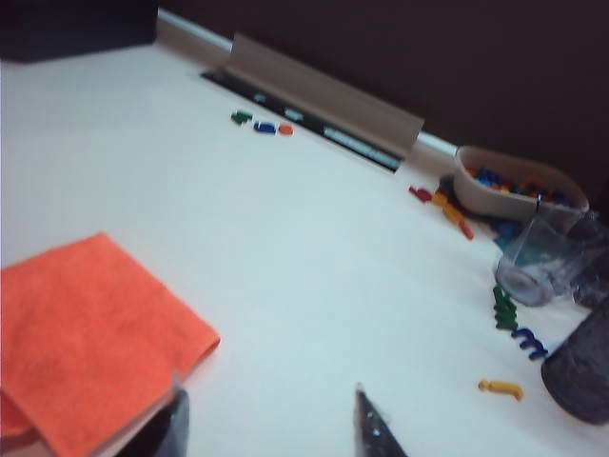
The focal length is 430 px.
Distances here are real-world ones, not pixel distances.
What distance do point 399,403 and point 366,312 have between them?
9.4 centimetres

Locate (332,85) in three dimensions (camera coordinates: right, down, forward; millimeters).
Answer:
(38, -239, 732)

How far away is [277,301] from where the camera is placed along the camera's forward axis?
16.49 inches

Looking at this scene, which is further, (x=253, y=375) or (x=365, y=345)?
(x=365, y=345)

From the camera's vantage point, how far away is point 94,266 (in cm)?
37.1

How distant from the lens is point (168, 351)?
0.333 m

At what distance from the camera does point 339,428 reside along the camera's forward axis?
0.340 m

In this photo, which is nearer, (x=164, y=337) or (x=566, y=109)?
(x=164, y=337)

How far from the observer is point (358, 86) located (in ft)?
2.474

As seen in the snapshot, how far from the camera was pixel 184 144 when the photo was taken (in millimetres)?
575

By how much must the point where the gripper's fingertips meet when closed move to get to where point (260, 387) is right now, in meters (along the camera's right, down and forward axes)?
(-0.031, 0.092, 0.253)

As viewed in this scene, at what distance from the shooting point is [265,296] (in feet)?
1.375

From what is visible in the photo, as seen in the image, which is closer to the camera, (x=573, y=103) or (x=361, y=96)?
(x=573, y=103)

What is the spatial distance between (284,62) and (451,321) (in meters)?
0.524

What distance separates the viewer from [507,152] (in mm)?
690

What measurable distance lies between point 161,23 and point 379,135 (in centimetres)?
50.1

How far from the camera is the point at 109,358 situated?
31.4 centimetres

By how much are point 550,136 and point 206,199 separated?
1.677ft

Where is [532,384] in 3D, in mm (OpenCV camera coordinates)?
(215, 152, 421)

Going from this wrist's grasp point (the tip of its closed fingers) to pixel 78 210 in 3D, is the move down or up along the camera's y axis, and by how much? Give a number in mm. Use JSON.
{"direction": "up", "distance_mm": 54}

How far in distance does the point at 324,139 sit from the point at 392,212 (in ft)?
0.595

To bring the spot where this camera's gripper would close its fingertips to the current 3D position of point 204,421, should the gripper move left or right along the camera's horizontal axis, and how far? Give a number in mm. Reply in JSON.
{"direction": "left", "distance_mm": 69}

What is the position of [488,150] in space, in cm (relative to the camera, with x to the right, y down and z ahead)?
(26.4, -11.2, 64.1)

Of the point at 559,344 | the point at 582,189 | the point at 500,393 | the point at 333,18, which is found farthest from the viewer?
the point at 333,18

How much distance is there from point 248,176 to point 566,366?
1.322ft

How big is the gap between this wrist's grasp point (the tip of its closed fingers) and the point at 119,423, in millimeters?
239

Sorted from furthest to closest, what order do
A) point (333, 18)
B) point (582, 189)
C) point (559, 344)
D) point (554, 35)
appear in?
point (333, 18), point (582, 189), point (554, 35), point (559, 344)
